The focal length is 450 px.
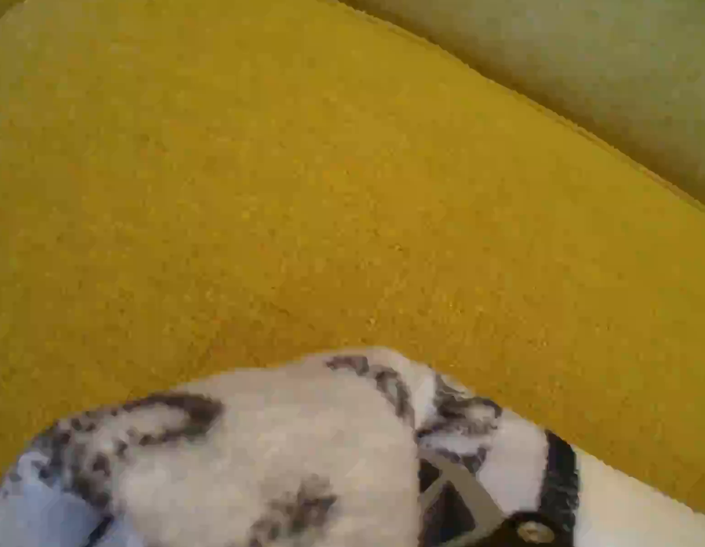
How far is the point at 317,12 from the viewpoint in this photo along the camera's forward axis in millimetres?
259

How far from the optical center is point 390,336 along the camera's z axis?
0.164 m

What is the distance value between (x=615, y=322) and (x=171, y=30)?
26.9 cm

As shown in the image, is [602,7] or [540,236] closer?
[540,236]

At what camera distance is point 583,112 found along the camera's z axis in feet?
0.959

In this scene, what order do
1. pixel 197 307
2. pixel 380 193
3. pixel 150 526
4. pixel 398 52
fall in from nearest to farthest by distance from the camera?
pixel 150 526
pixel 197 307
pixel 380 193
pixel 398 52

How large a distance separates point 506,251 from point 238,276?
0.390 ft

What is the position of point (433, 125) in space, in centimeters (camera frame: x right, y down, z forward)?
(4.2, -7.7, 23.0)

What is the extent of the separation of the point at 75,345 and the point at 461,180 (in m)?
0.178

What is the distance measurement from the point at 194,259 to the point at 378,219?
0.077 metres

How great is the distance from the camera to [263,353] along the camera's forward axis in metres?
0.154

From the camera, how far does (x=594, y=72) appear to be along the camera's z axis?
277 mm

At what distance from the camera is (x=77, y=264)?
159 mm

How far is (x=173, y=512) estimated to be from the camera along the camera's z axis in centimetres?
7.0

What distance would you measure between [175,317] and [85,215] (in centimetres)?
5.8

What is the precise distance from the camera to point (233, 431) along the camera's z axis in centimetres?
8.3

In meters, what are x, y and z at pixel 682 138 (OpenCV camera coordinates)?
(0.229, -0.098, 0.283)

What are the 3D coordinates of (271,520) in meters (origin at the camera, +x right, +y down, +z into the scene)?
(-0.014, 0.041, 0.069)

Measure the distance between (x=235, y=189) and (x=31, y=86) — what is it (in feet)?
0.410

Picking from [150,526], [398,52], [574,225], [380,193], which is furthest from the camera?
[398,52]

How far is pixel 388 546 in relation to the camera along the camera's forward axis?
0.068 m

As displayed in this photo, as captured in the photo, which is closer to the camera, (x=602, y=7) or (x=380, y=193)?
(x=380, y=193)

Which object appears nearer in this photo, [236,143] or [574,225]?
[236,143]
